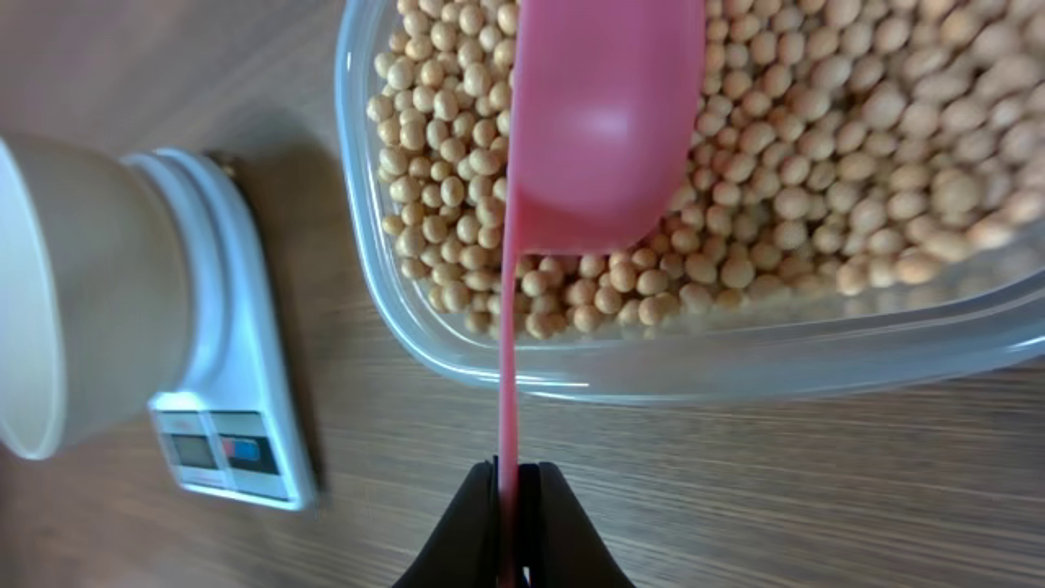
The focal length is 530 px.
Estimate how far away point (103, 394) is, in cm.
24.2
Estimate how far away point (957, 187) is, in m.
0.097
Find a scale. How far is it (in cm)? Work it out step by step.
Position in the image: (222, 418)
Edge pixels: (164, 149), (244, 501)
Size in pixels = sqrt((244 - 164)^2 + (501 - 149)^2) = 361 px
Actual size: about 21.5 cm
Distance from the camera = focal length * actual size / size in pixels = 530 * 21.5 / 361 = 31.6 cm
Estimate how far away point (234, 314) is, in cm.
28.4
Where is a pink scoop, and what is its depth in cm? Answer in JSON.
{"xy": [608, 51], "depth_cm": 8.6}
